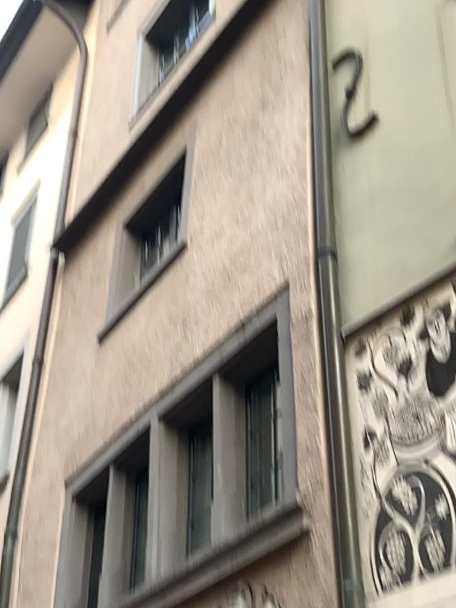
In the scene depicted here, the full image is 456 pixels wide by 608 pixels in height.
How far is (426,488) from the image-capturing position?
4.21 meters

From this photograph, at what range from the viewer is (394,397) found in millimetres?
4574

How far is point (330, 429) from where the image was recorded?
4.82 m

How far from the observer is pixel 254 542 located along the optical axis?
4.47m

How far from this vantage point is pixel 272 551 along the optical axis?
4477 mm

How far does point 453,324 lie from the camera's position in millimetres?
4426
